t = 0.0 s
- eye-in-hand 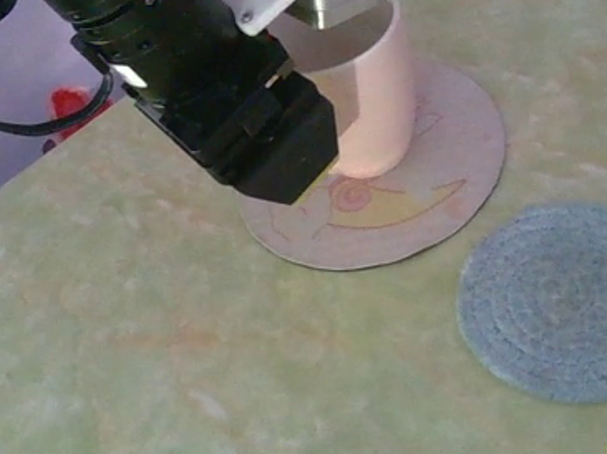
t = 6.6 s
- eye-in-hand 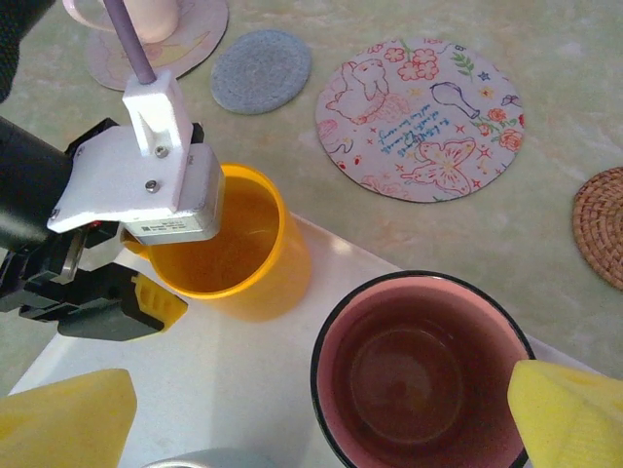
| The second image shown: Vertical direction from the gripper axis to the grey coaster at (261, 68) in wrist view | up |
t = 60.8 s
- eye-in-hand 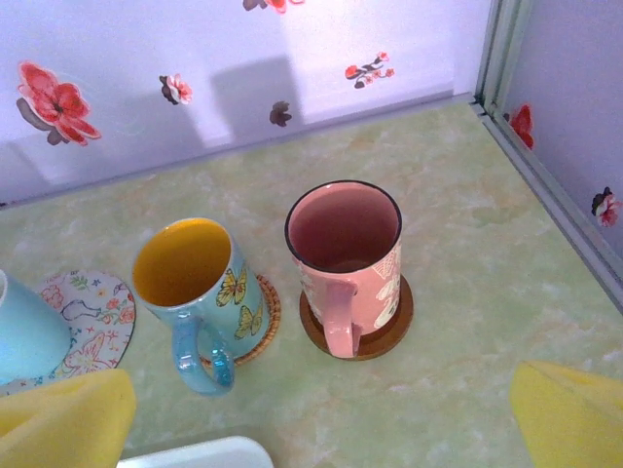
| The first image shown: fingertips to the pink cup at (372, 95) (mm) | 268 |
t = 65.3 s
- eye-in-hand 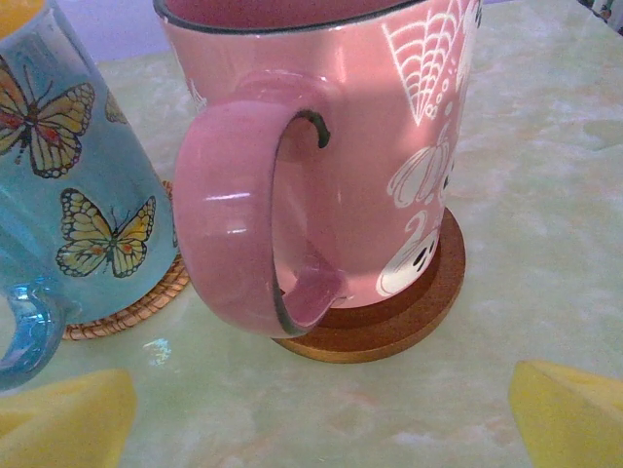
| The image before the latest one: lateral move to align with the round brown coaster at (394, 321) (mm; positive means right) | +72 |
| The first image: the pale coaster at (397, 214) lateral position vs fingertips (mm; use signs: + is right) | +69 |
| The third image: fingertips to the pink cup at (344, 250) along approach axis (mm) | 257 |
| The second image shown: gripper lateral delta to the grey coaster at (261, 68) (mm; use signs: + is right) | -56 |
